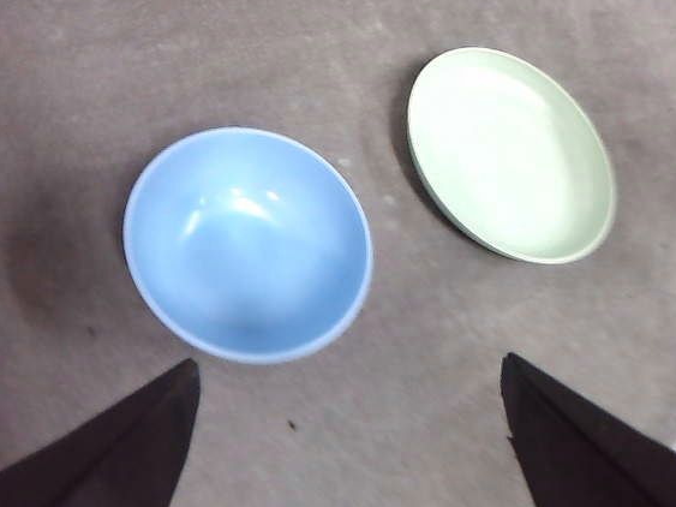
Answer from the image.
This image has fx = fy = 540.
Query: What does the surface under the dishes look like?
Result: It is greyish-brown and mottled, with a few small dark specks.
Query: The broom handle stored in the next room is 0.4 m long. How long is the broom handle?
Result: 0.4 m
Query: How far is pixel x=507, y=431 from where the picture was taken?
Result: roughly 37.5cm
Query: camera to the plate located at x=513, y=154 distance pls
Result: roughly 47.1cm
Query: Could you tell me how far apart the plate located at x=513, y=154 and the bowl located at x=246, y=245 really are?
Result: roughly 25.8cm
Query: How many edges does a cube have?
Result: Twelve edges
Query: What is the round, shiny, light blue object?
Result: It is a bowl.
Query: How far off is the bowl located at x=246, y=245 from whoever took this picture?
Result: roughly 34.6cm
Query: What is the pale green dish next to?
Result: It is next to a blue bowl.
